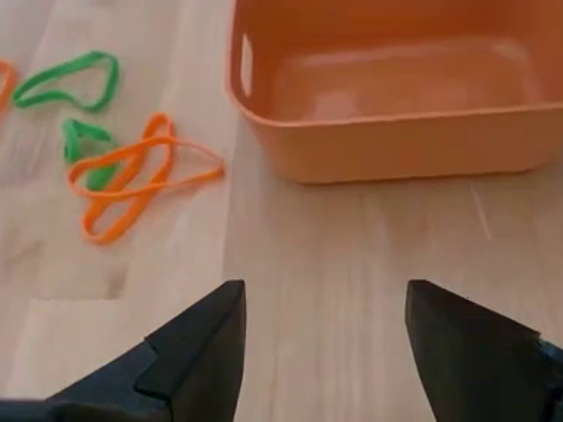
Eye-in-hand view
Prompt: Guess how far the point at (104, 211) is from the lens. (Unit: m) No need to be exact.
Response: 0.24 meters

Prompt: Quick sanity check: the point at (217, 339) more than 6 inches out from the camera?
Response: no

